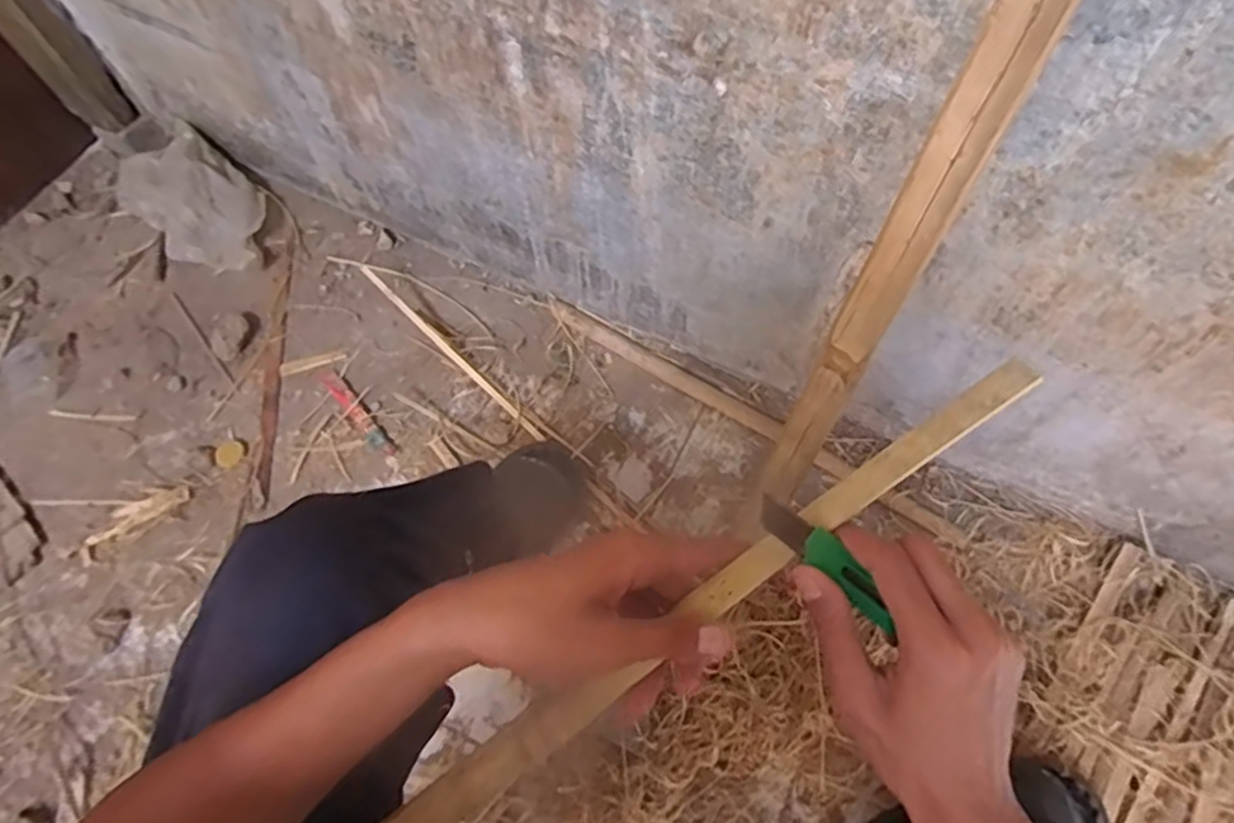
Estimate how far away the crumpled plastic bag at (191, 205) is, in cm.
116.5
